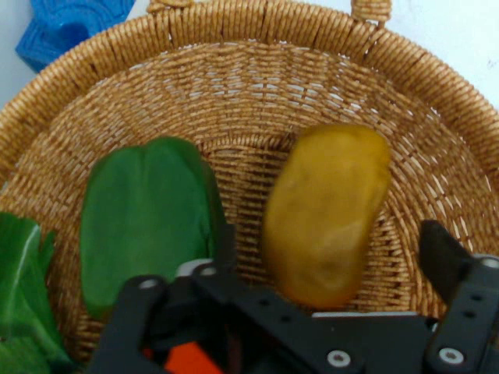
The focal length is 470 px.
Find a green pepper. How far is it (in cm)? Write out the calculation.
Location: (153, 217)
Edge pixels: (80, 251), (213, 175)
Size in pixels = √((213 − 80)² + (251 − 175)²) = 153 px
True size ≈ 7.1 cm
Distance = focal length × true size ÷ size in pixels = 470 × 7.1 ÷ 153 = 21.8 cm
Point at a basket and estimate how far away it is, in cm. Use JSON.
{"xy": [229, 75], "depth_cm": 26.2}
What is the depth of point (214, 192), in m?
0.24
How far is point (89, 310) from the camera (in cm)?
20.5
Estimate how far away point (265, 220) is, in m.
0.23
